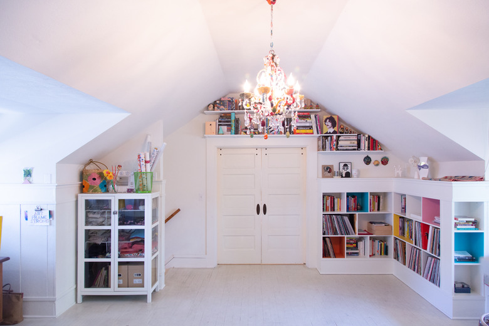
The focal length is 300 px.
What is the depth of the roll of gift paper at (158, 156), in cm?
385.5
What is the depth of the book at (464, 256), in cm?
317.2
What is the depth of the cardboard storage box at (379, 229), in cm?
447.7
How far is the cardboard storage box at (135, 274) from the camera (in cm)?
350.2
